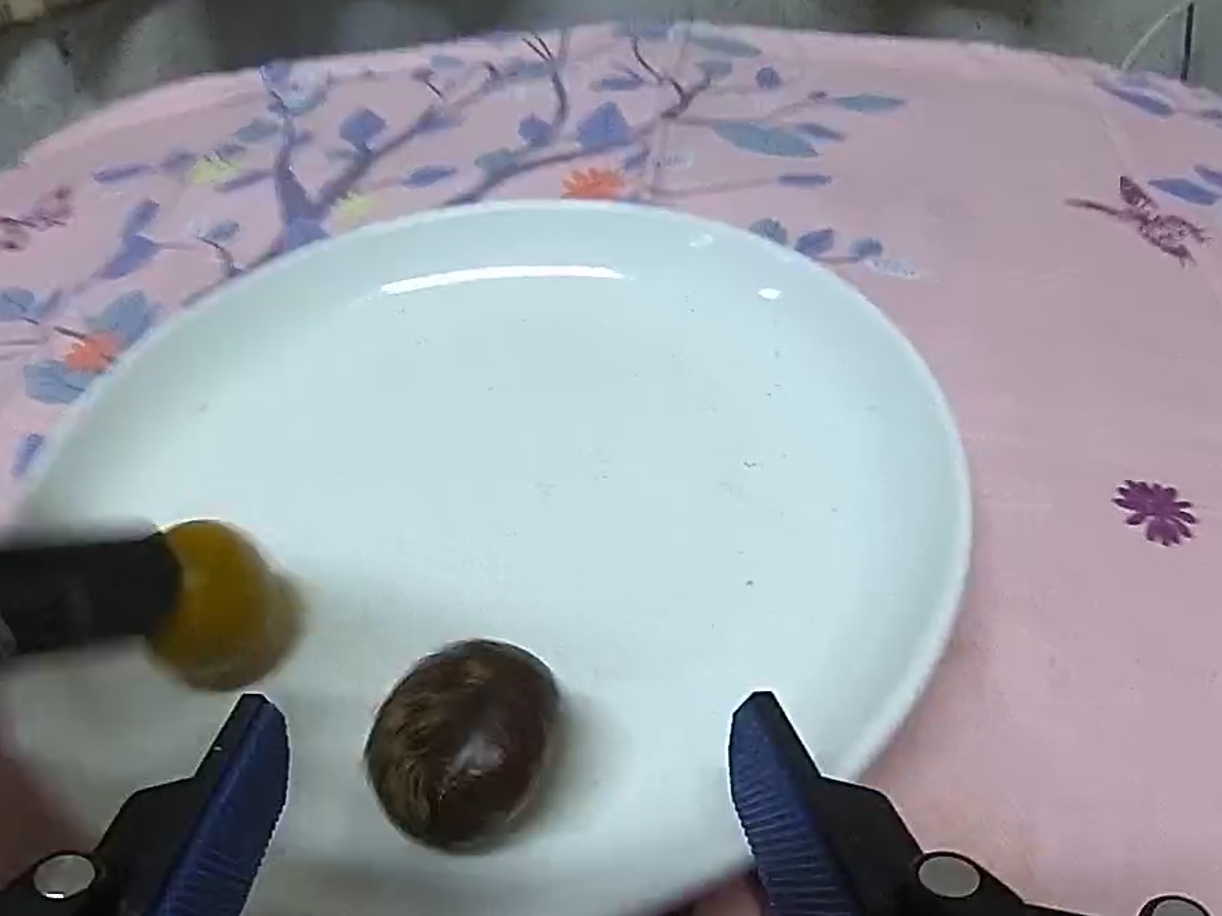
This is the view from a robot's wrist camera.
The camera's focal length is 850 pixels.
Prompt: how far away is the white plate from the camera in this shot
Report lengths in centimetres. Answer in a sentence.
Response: It's roughly 25.8 centimetres from the lens.

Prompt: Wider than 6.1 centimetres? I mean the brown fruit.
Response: No.

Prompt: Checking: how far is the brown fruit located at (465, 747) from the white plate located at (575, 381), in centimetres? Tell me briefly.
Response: Around 13.7 centimetres, point to point.

